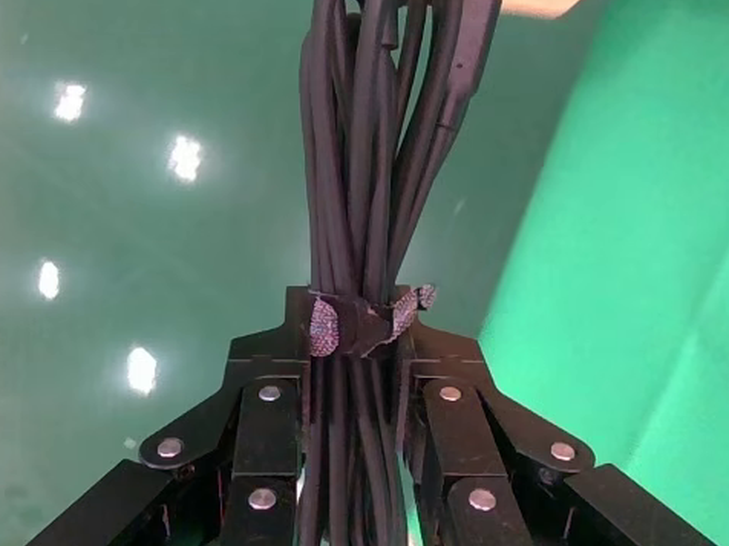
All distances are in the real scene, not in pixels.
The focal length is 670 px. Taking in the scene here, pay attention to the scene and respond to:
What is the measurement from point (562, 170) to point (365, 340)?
0.913 ft

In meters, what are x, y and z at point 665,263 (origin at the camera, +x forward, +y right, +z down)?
(0.354, 0.153, -0.004)

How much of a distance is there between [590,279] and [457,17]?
0.276 meters

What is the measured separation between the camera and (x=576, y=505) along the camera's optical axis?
0.101 meters

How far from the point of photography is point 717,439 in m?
0.343

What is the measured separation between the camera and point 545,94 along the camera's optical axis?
1.272 feet

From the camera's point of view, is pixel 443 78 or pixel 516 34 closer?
pixel 443 78

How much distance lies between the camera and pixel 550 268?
1.298 ft

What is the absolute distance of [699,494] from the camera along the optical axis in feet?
1.152

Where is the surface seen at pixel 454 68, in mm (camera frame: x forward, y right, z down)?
(134, 17, -40)

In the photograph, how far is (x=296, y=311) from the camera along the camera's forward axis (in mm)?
148

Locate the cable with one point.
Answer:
(379, 150)

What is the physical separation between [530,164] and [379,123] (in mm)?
282

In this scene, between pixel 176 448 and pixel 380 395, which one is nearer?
pixel 176 448

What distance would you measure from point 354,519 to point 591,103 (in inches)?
11.62

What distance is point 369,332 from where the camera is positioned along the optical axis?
14.0cm

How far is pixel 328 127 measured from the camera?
0.443ft

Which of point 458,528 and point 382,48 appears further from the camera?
point 382,48
